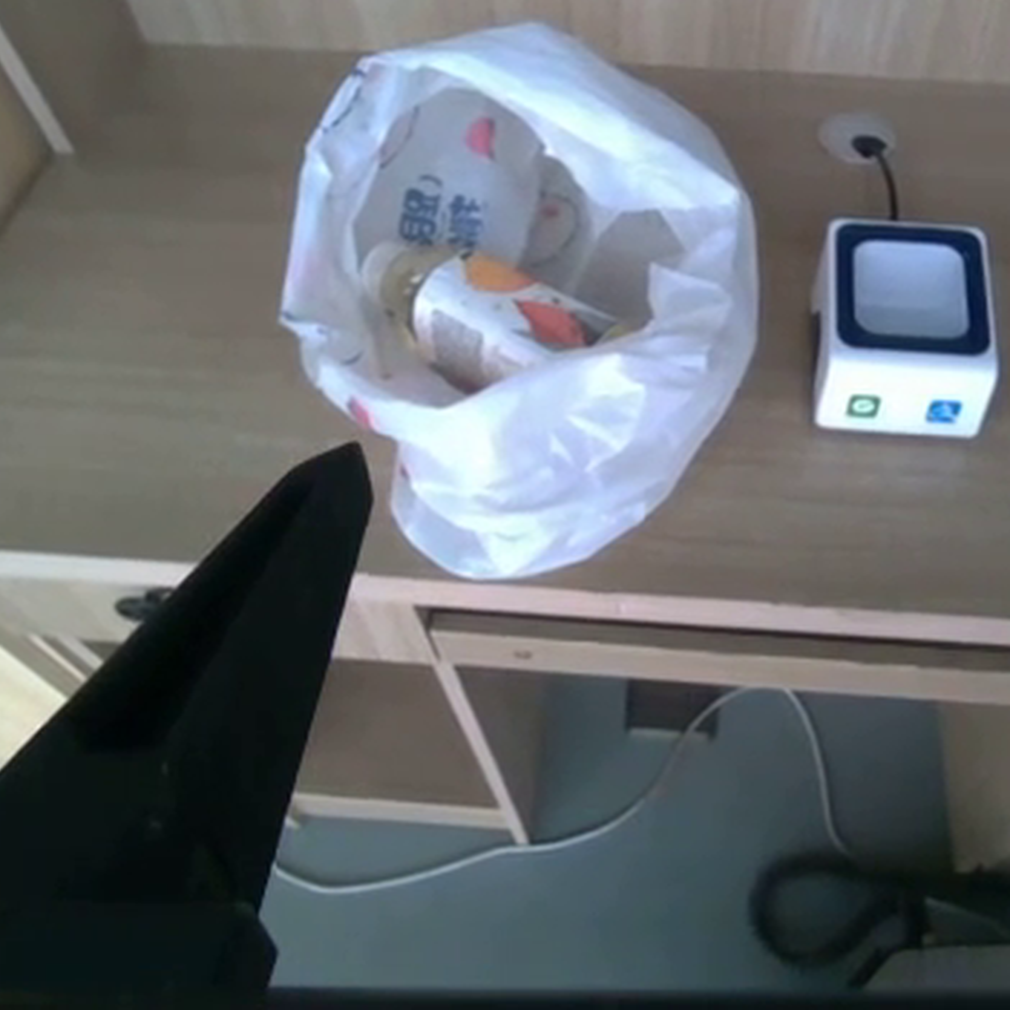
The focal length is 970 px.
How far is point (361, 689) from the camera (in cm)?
110.4
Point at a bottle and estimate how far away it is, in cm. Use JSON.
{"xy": [487, 320], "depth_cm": 52.3}
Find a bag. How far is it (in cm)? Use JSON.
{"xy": [502, 148], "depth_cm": 60.9}
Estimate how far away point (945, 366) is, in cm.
51.8
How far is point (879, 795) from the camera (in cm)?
114.7
